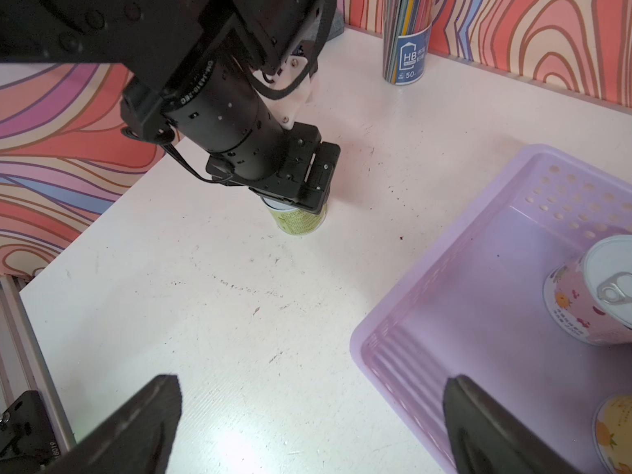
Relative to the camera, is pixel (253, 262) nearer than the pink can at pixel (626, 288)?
no
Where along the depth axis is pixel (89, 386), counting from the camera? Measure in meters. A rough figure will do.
0.34
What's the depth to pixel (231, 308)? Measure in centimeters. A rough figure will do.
34
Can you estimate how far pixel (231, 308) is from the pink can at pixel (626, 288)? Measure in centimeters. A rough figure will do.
37
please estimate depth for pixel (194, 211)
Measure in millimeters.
421
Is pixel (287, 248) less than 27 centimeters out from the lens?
no
